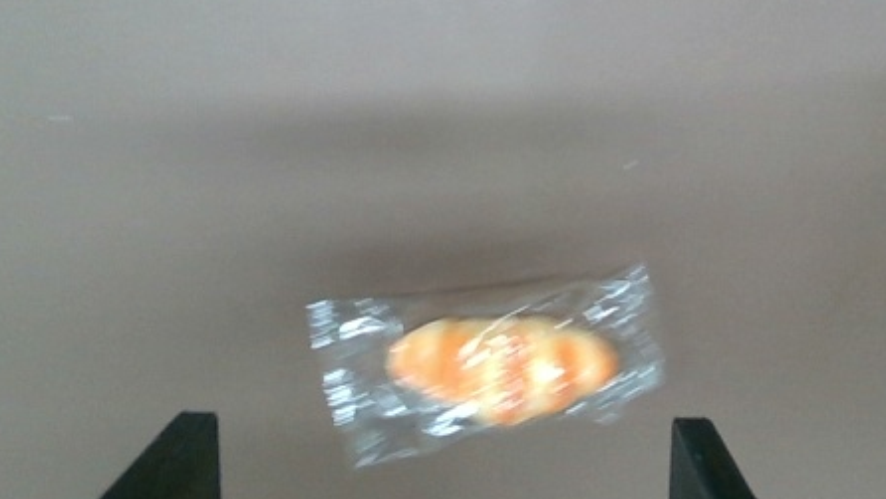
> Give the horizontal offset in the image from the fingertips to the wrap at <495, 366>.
1.3 cm to the right
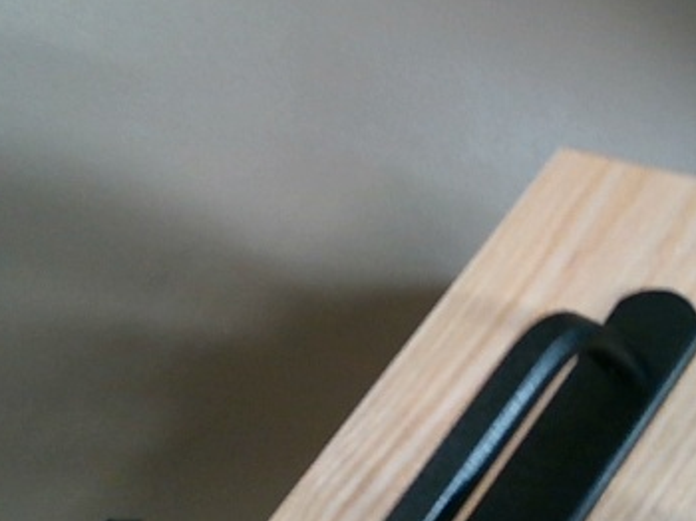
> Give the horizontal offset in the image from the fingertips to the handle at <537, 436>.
3.9 cm to the right
